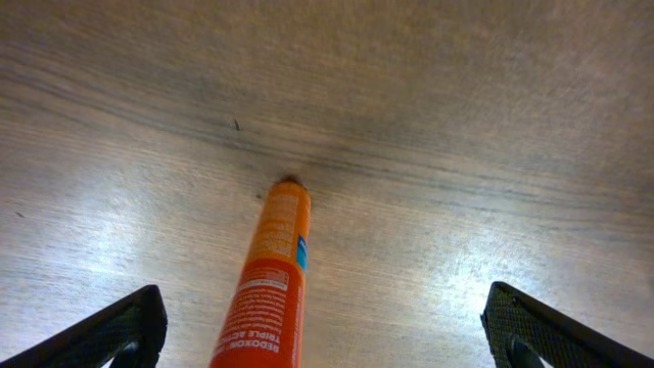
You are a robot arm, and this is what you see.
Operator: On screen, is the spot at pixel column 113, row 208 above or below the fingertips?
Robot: above
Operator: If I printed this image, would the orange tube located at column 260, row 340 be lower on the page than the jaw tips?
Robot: yes
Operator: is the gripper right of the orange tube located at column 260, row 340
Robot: yes
